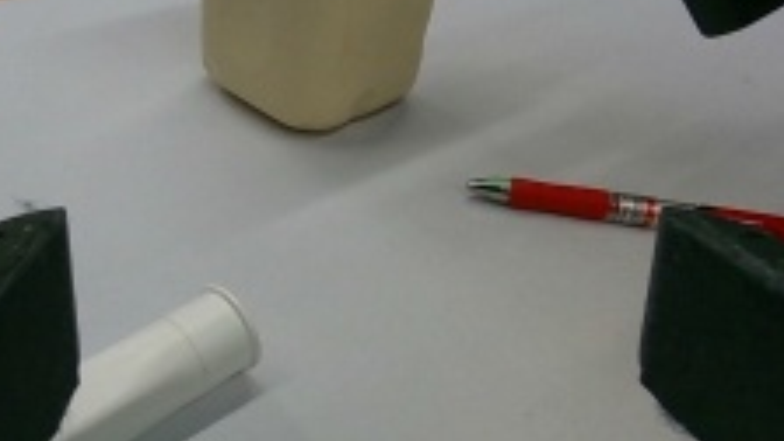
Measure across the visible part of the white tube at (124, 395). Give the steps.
Actual size ~ 2.3 cm
Edges: (99, 355), (146, 429)
Size in pixels = sqrt((146 - 99)**2 + (429 - 355)**2) = 88 px
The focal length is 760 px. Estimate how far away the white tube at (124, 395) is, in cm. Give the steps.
Depth = focal length * actual size / size in pixels = 760 * 2.3 / 88 = 19.9 cm
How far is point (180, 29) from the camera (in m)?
0.42
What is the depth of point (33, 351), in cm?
8.2
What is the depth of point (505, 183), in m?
0.30
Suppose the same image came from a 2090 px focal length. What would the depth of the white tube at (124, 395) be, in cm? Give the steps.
Depth = focal length * actual size / size in pixels = 2090 * 2.3 / 88 = 54.6 cm
